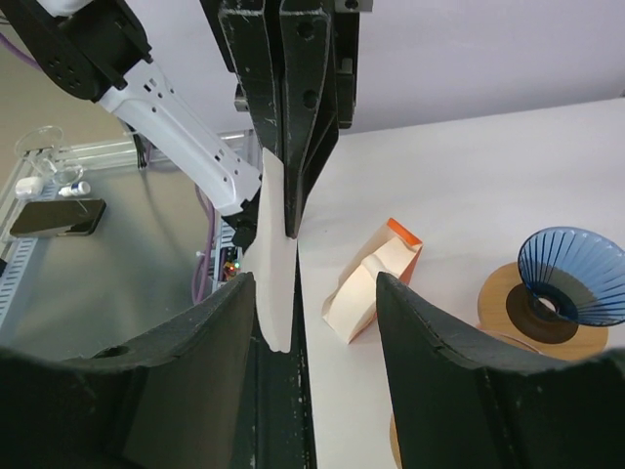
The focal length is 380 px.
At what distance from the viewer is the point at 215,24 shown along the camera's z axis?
0.576ft

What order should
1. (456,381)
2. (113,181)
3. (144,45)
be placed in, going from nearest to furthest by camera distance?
(456,381), (144,45), (113,181)

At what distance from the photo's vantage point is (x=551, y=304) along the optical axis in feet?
1.256

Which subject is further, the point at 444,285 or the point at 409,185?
the point at 409,185

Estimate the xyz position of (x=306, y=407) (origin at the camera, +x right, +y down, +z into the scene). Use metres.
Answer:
(-0.014, 0.219, 0.486)

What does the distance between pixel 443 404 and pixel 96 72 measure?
16.75 inches

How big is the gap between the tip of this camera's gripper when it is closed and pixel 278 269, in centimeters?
6.8

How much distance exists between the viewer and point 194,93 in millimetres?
737

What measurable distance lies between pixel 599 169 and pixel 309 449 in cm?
65.7

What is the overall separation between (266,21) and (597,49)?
809mm

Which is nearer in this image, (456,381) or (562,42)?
(456,381)

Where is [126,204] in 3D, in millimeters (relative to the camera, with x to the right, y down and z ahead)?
(-363, -61, 723)

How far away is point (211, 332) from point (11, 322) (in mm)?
697

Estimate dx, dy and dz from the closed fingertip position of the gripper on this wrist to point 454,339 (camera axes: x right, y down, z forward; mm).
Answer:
(30, 5, -69)

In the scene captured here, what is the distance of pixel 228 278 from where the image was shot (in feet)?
1.980

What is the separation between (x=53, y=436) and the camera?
4.2 centimetres

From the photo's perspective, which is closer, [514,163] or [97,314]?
[97,314]

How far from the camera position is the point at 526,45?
692 millimetres

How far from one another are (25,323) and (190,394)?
0.687m

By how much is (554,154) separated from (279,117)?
2.203 feet

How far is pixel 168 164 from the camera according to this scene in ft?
2.542

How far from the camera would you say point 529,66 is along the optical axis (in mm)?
726

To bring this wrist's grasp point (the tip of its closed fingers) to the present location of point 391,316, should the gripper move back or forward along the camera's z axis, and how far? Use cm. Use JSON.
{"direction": "back", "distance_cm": 3.4}

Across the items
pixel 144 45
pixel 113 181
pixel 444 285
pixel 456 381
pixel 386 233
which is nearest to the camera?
pixel 456 381

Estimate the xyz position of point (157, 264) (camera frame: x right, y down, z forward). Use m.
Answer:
(-0.266, 0.046, 0.635)

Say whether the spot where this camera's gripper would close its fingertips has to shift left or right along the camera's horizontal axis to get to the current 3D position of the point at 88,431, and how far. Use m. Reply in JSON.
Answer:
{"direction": "left", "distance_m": 0.028}

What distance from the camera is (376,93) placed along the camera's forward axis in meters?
0.759
